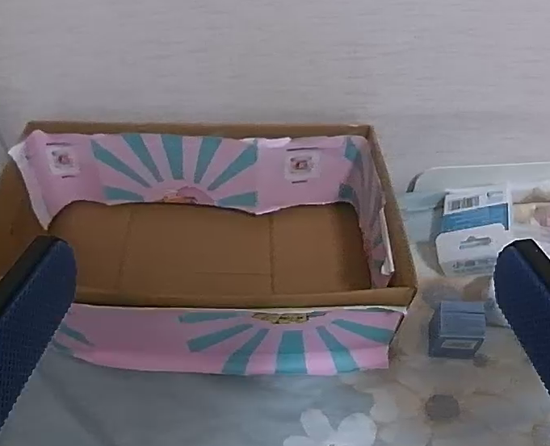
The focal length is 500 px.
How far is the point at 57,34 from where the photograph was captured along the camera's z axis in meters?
0.320

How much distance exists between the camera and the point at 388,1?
340 millimetres

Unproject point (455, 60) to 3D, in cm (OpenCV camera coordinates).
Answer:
(15.4, -13.4, 38.4)

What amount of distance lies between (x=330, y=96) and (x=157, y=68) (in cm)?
14.1

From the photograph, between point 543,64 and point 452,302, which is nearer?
point 452,302

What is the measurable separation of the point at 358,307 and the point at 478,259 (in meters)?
0.124

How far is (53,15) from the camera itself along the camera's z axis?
30.9cm

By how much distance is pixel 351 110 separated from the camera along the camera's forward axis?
1.322 ft

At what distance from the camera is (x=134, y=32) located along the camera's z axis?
330mm

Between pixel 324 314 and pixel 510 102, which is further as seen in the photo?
pixel 510 102

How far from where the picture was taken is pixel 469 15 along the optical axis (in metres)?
0.358

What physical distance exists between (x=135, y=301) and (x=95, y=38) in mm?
196

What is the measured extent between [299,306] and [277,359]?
48 mm

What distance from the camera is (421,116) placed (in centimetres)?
41.6

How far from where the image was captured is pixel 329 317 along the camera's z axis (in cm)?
27.5

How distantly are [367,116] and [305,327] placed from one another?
20.7 centimetres

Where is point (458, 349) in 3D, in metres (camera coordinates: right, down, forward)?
(0.112, 0.082, 0.289)

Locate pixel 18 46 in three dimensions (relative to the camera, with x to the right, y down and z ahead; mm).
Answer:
(-194, -124, 319)

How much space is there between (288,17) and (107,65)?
14.1 cm

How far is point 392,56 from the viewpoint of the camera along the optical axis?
374 mm
